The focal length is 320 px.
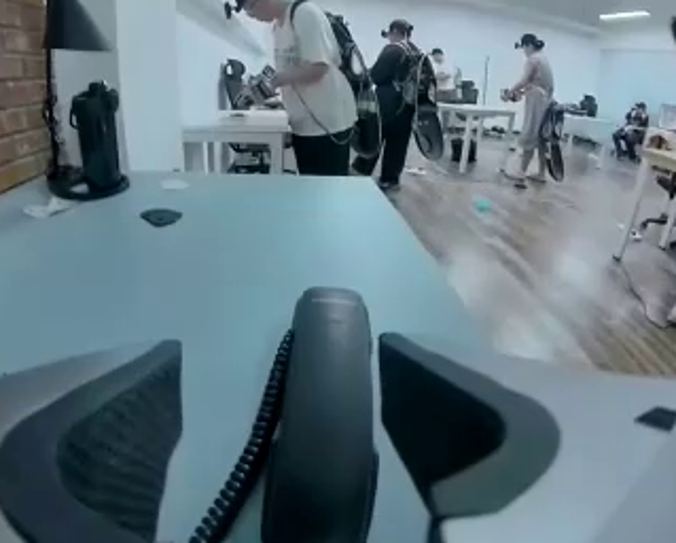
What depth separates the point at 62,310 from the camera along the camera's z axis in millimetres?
253

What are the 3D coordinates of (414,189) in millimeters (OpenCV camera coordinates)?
(760, -769, 3074)

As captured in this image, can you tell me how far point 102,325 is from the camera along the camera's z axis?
253 millimetres

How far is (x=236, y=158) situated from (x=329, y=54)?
1.77m

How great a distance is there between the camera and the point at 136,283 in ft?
1.02

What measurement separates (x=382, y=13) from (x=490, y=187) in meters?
3.59

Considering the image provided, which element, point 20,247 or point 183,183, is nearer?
point 20,247

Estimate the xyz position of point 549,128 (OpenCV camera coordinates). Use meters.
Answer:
(2.674, -1.571, 3.421)

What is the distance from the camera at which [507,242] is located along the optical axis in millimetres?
2217

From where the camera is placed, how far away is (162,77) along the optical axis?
75.5 cm

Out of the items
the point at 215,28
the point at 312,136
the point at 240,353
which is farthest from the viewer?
the point at 215,28

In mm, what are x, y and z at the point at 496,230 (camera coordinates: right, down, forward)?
(1216, -269, 2394)

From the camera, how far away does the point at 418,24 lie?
4380 mm

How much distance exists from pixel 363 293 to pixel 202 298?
0.17 metres

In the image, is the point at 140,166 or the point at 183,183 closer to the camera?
the point at 183,183

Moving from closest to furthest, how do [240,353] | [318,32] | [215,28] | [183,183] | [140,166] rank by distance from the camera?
[240,353]
[183,183]
[140,166]
[318,32]
[215,28]

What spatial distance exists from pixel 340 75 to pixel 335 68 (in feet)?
0.13

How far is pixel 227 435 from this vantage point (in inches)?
7.89

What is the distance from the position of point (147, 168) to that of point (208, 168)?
138.2 cm

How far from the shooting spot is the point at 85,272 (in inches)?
12.15

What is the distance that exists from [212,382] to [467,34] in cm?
635.3

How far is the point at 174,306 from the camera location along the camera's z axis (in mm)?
295

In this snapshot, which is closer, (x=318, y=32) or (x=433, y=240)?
(x=318, y=32)
